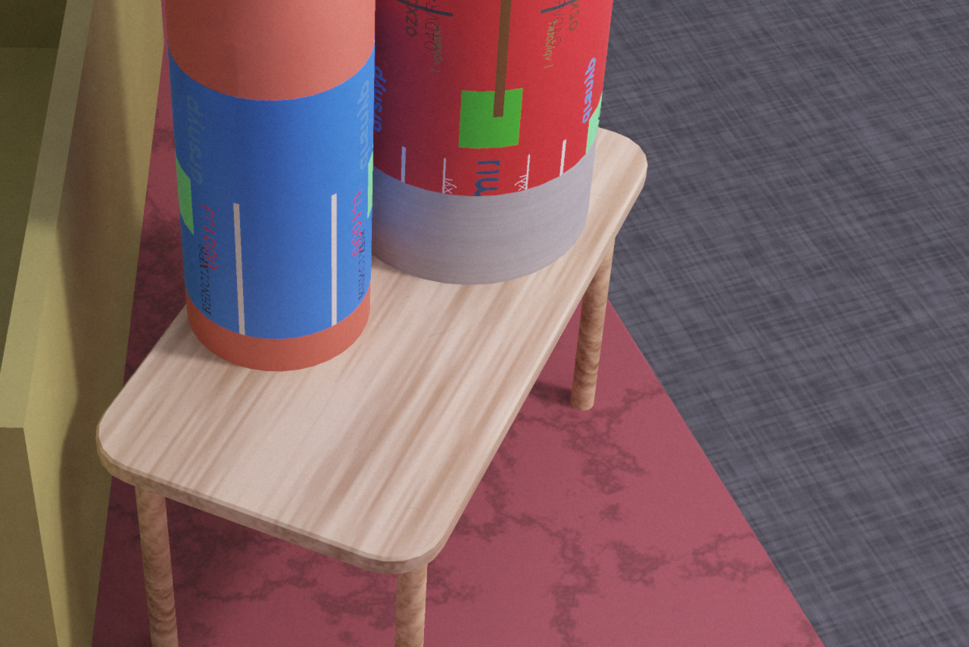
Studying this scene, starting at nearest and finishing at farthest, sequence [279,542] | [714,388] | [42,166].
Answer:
[42,166] < [279,542] < [714,388]

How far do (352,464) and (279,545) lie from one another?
14.2cm

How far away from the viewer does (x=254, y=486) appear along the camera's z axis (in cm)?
63.0

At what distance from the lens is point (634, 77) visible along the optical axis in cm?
206.9

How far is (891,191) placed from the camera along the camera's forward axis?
6.445ft

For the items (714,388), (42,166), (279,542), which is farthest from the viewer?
(714,388)

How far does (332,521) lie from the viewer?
2.038ft

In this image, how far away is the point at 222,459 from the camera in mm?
636

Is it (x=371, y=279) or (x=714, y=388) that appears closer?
(x=371, y=279)

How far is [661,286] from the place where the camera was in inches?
73.02

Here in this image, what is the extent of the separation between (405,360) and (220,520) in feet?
0.47

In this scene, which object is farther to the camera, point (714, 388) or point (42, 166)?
point (714, 388)

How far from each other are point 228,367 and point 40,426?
2.95 inches

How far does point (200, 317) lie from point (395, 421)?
72 mm

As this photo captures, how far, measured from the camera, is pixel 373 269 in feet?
2.30

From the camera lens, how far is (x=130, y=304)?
2.782 ft

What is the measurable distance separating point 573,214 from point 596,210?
2.8 centimetres

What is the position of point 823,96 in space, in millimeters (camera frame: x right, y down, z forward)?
(339, -227, 2062)

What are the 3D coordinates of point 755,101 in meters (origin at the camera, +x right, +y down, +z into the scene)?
(0.269, -0.220, 2.051)

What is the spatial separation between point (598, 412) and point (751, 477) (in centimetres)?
89.5

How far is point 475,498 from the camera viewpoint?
791 millimetres

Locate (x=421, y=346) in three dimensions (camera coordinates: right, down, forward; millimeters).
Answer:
(-21, 8, 675)

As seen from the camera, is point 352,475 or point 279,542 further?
point 279,542
